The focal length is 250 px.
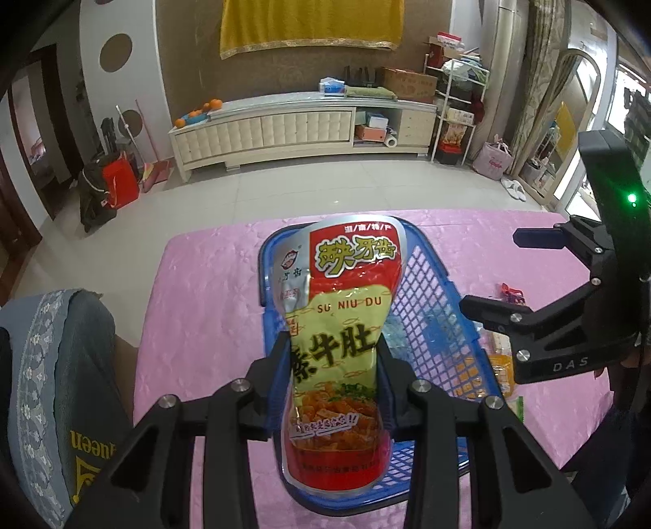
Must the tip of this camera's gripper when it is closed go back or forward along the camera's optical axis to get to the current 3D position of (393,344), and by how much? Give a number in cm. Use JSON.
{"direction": "forward", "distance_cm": 15.2}

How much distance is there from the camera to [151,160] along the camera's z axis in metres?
1.416

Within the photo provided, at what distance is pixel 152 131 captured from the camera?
125.8 cm

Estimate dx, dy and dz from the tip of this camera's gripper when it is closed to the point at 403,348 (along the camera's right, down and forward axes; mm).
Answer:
(90, 58, 150)

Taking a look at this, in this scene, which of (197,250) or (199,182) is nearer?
(197,250)

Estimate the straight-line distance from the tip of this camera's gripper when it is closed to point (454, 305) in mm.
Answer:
143

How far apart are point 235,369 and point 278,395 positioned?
0.251m

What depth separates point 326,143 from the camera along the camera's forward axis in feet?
4.660

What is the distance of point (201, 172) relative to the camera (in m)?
1.437

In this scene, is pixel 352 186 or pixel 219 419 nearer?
pixel 219 419

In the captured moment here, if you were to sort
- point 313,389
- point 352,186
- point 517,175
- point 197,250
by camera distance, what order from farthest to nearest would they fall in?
point 517,175
point 352,186
point 197,250
point 313,389

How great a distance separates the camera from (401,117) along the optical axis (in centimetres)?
133.9

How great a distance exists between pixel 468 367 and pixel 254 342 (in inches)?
10.24

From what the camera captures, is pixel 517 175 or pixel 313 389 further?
pixel 517 175

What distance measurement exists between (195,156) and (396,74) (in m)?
1.359

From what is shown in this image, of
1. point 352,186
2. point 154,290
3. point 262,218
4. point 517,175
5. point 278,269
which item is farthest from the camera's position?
point 517,175

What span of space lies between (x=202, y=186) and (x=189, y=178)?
176 mm

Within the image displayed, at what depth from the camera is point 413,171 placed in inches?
57.52

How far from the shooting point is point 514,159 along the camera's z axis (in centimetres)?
145.8

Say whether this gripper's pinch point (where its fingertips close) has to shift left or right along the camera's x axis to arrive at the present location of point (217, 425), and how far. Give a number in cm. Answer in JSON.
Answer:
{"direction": "left", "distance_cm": 3.1}

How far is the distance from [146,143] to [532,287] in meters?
2.213

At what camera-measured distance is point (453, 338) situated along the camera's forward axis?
0.689 ft

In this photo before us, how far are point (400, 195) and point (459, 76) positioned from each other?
0.969m

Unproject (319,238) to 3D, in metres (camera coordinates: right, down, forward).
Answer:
(-0.005, -0.016, 0.121)

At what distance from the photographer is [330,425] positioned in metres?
0.086

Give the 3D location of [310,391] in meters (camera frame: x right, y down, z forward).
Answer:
(-0.007, 0.049, 0.094)

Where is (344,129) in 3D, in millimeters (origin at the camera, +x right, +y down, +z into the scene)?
(99, -876, 1367)
